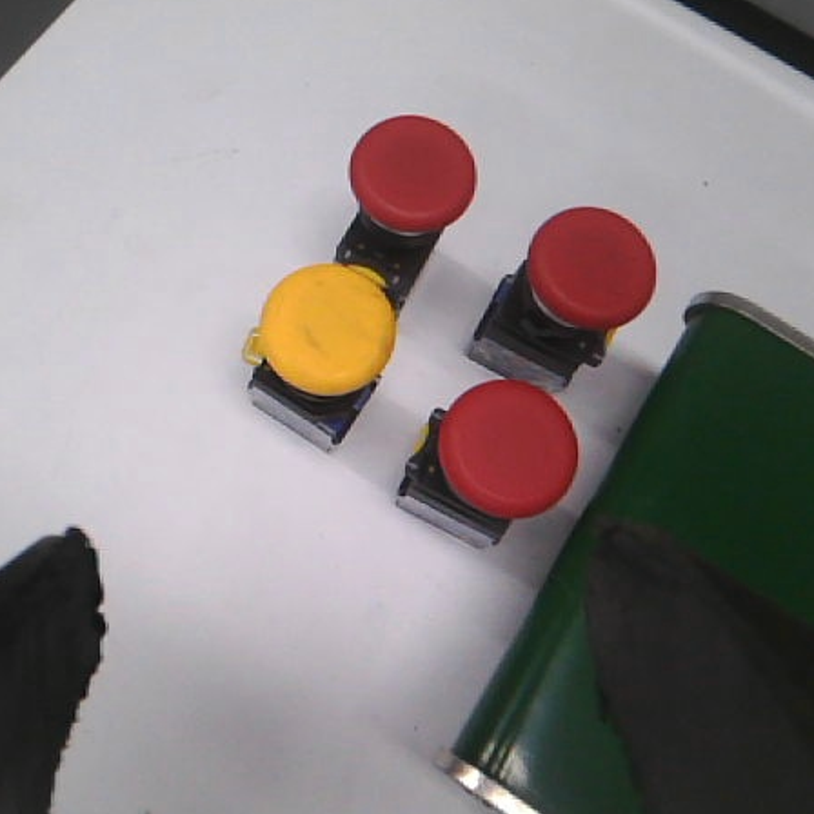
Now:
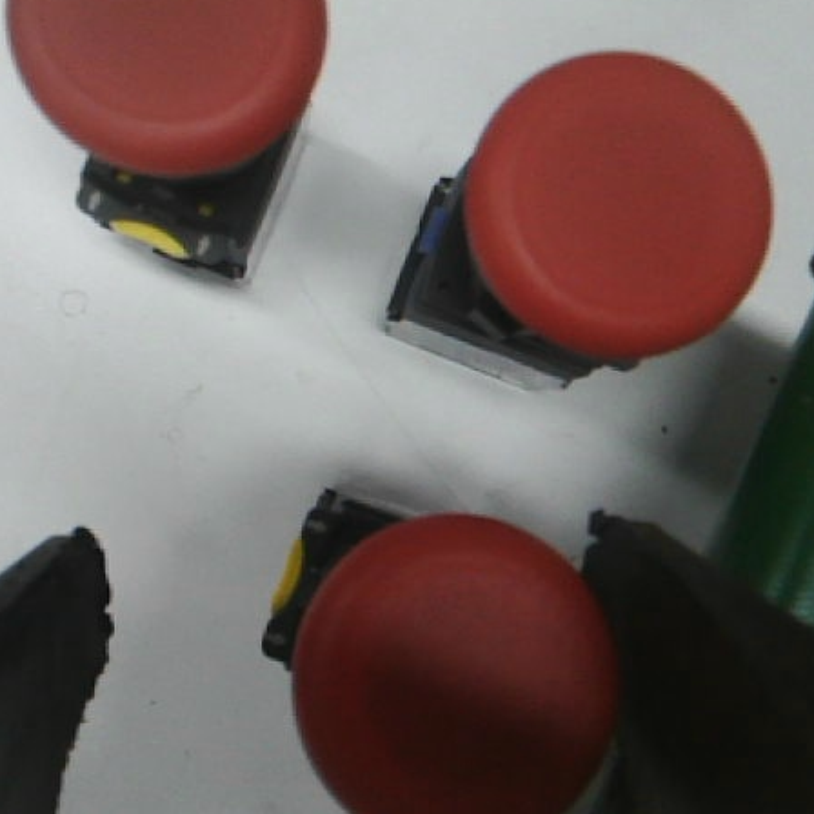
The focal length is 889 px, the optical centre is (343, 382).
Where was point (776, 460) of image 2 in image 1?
[659, 391]
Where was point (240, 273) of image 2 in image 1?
[401, 305]
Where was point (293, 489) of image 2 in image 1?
[409, 432]
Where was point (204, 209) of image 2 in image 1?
[396, 265]
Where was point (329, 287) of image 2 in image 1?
[439, 329]
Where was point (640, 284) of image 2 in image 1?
[599, 296]
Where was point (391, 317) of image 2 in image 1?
[475, 338]
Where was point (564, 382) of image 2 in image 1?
[564, 381]
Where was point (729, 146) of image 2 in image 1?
[640, 248]
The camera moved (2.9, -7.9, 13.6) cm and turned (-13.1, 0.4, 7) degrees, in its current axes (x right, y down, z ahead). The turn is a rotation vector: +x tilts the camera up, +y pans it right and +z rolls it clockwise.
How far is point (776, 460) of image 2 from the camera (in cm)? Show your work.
Match in image 1: (659, 391)
Lens distortion: small
With the camera's turn undone = (659, 391) rotated by (13.1, -0.4, -7) degrees = (647, 145)
Parallax in y = 145 - 460 = -315 px
Pixels from centre = 145 - 382 = -237 px
Depth = (focal length * move down - pixels from centre * move ahead) / parallax = (889 * (-7.9) - (-237) * 13.6) / (-315) = (-7023.1 - (-3223.2)) / (-315) = -3799.9 / (-315) = 12.1 cm
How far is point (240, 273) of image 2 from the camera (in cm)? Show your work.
Match in image 1: (401, 305)
Lens distortion: small
With the camera's turn undone = (401, 305) rotated by (13.1, -0.4, -7) degrees = (374, 86)
Parallax in y = 86 - 273 = -187 px
Pixels from centre = 86 - 382 = -296 px
Depth = (focal length * move down - pixels from centre * move ahead) / parallax = (889 * (-7.9) - (-296) * 13.6) / (-187) = (-7023.1 - (-4025.6)) / (-187) = -2997.5 / (-187) = 16.0 cm
